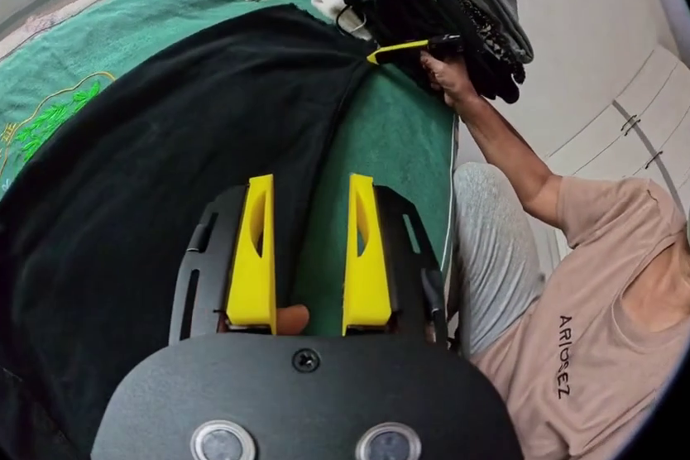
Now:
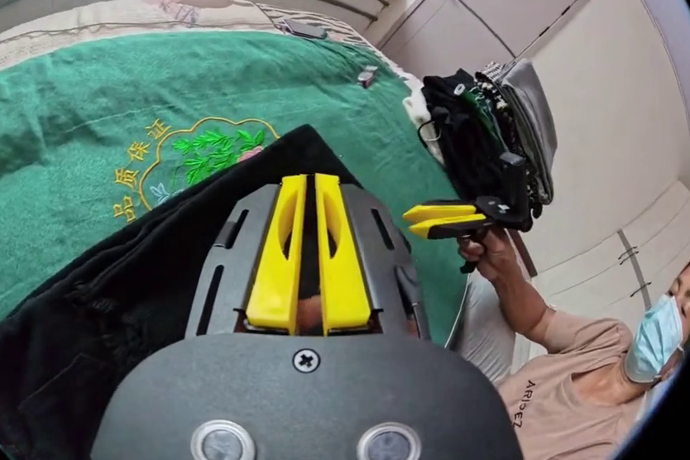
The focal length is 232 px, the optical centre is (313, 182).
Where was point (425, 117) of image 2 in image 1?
[339, 6]
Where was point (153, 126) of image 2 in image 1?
[5, 131]
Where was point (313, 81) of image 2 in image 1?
[175, 13]
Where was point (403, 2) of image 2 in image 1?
out of view
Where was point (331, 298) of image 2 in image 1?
moved
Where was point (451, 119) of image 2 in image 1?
out of view
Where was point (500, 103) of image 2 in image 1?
out of view
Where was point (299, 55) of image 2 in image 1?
out of view
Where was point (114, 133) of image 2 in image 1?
out of view
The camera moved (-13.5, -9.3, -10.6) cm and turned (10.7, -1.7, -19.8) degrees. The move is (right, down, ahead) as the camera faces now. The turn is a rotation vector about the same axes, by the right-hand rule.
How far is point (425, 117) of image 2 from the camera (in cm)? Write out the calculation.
Same point in image 1: (339, 6)
Lens distortion: too large to triangulate
Depth ≈ 63.2 cm
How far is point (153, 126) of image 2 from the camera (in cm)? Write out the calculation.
Same point in image 1: (5, 131)
Lens distortion: too large to triangulate
Depth ≈ 25.3 cm
